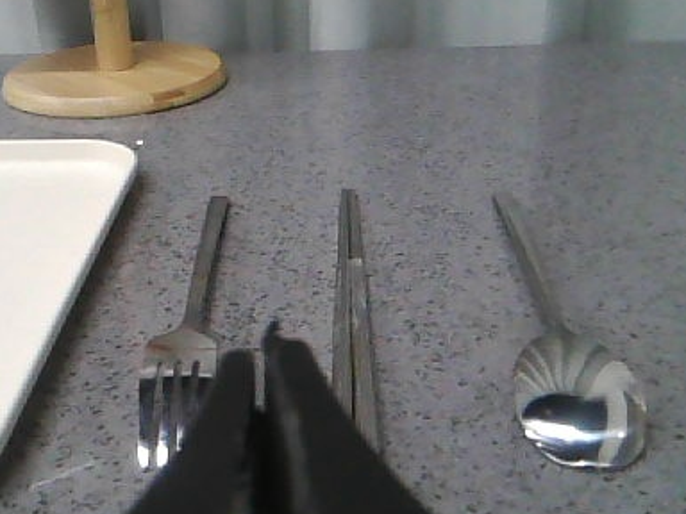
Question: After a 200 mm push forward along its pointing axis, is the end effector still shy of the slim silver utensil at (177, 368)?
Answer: Nope

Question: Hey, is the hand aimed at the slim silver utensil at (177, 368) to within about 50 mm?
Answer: Nope

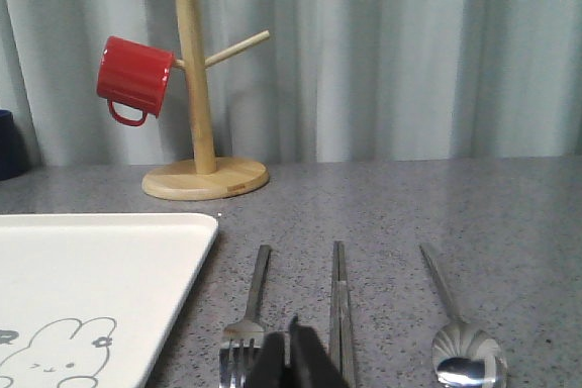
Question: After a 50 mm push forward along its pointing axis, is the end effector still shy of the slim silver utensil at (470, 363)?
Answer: Yep

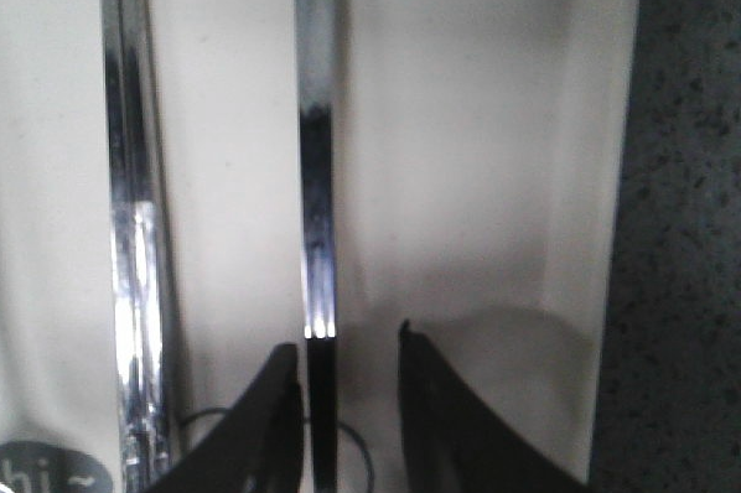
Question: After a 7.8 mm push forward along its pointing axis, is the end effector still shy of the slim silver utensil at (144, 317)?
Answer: Yep

